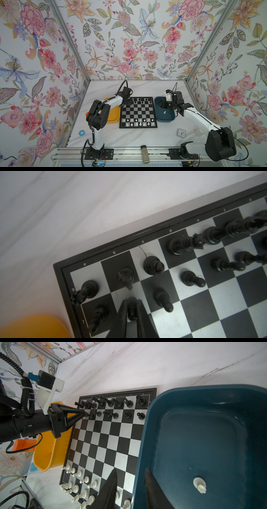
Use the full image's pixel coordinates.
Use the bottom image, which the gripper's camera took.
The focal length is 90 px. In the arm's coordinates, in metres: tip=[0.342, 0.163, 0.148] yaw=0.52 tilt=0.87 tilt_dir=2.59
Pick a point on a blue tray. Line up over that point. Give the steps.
Blue tray: at (216, 399)
Where the gripper would land: (158, 460)
Offset right in the image: about 0.108 m
Offset up in the image: about 0.094 m
Image right, in the arm's axes = (cos(yaw), sin(yaw)) = (cos(0.52), sin(0.52)) = (0.868, 0.497)
Image up, in the arm's axes = (-sin(yaw), cos(yaw)) = (-0.497, 0.868)
Move = offset right * image right + offset up * image up = 0.108 * (0.868, 0.497) + 0.094 * (-0.497, 0.868) = (0.047, 0.135) m
Goal = tip + move = (0.342, 0.163) + (0.047, 0.135) = (0.389, 0.298) m
Length of the move = sqrt(0.047^2 + 0.135^2) = 0.143 m
Lined up already (within 0.02 m)? 0.143 >= 0.02, so no
